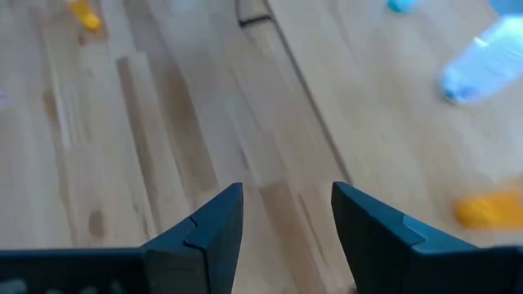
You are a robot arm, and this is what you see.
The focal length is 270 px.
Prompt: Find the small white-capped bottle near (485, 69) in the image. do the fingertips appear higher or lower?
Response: lower

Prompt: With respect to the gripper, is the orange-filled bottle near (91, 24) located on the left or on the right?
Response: left

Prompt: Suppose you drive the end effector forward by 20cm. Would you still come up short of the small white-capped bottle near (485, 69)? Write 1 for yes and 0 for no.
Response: 0

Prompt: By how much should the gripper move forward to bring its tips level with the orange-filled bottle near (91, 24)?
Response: roughly 0.333m

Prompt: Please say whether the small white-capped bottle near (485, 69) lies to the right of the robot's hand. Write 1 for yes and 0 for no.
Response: 1

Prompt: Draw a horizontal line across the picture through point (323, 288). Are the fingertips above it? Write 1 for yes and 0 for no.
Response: 1

